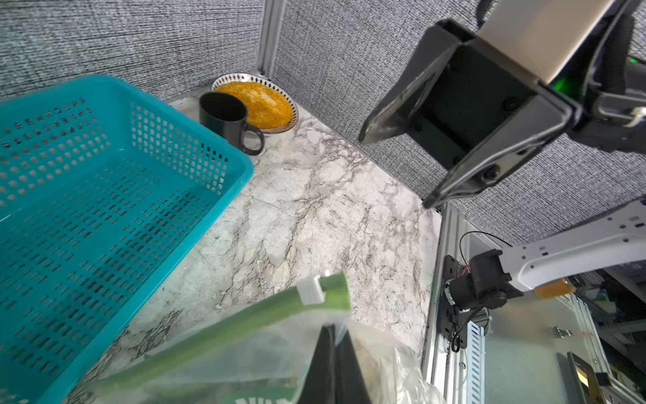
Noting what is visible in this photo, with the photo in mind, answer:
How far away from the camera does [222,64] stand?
23.42 inches

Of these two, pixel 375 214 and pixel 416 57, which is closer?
pixel 416 57

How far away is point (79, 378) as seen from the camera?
176 millimetres

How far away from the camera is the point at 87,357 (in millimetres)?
183

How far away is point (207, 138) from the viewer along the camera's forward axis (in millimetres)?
347

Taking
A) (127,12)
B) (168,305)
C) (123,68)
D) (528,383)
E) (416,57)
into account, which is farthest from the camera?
(528,383)

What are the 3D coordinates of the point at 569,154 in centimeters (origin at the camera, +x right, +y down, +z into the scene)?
(56.7, -11.4, 53.3)

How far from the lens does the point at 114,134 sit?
36.1 cm

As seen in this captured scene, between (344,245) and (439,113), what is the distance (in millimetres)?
350

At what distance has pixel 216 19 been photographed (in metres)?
0.509

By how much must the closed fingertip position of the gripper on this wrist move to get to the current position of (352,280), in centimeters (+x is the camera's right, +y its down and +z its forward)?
(4.3, 8.7, 34.5)

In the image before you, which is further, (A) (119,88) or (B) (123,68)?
(B) (123,68)

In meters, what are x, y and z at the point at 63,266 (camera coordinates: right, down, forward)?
(-0.331, 0.070, 0.279)

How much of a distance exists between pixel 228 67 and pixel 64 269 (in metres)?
0.551

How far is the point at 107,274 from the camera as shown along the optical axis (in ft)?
0.956

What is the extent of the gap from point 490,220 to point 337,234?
53.3cm

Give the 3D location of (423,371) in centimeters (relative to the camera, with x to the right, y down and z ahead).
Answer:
(17.0, 28.3, 41.2)

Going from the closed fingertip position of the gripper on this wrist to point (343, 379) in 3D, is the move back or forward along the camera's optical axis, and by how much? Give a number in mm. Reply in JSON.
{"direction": "back", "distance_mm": 29}

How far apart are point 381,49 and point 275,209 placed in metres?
0.467

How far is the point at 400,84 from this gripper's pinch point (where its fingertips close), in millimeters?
137

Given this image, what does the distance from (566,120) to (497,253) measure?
15.48 inches

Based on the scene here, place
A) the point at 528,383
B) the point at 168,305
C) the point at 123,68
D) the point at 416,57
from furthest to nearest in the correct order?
the point at 528,383
the point at 123,68
the point at 168,305
the point at 416,57

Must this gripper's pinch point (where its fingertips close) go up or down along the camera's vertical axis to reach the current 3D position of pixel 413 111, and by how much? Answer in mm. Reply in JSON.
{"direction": "up", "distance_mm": 112}

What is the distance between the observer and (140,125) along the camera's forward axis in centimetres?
36.2

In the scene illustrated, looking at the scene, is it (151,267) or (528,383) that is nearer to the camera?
(151,267)

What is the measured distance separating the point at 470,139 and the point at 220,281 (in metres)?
0.360

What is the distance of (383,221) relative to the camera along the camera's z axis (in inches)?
22.25
